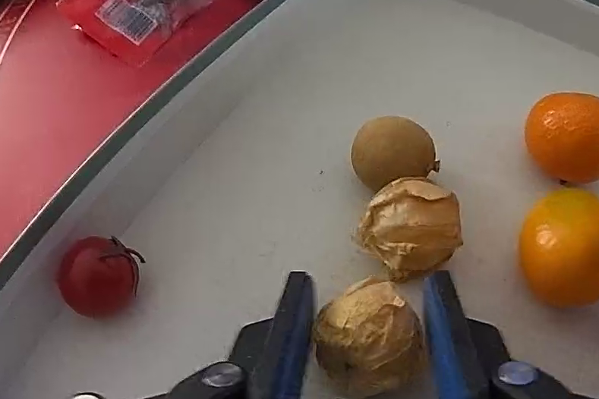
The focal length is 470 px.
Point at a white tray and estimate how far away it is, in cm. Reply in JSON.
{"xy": [538, 8], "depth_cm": 22.9}
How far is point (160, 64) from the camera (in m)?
0.202
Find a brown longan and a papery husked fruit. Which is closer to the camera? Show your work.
Brown longan: at (394, 149), depth ≈ 14.3 cm
Papery husked fruit: at (369, 338), depth ≈ 10.0 cm
Depths: 10.0 < 14.3
Closer: papery husked fruit
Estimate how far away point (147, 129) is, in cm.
13.6
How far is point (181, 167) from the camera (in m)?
0.158
